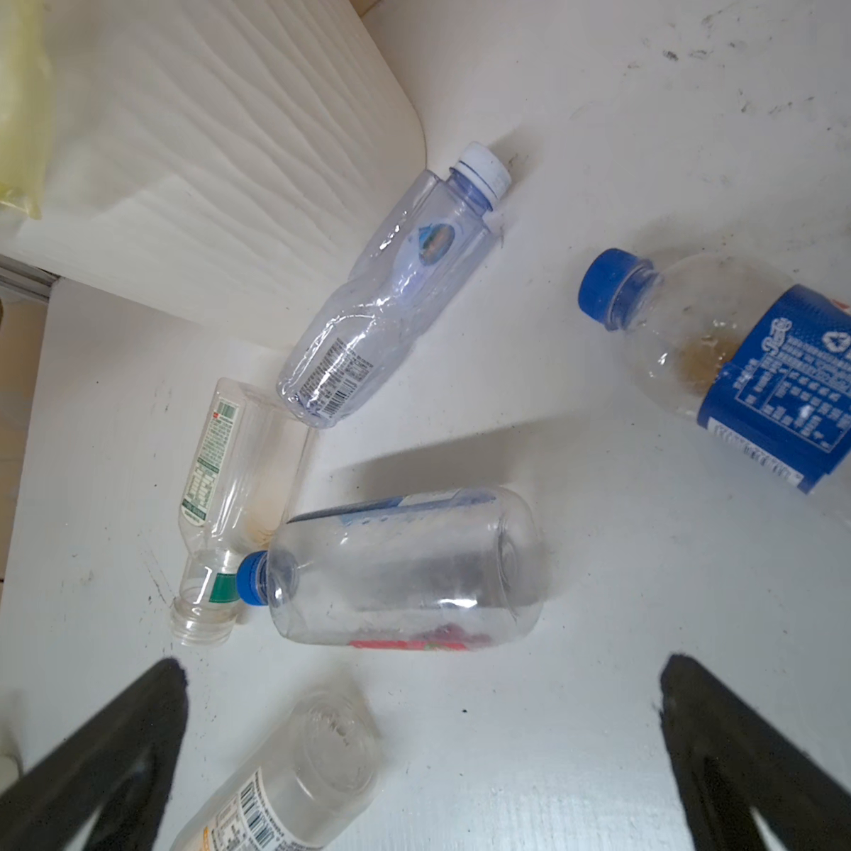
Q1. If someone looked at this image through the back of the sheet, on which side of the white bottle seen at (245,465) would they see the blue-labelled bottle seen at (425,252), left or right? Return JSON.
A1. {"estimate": "left"}

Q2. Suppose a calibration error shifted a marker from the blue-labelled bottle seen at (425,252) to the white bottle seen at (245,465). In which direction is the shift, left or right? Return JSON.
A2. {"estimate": "left"}

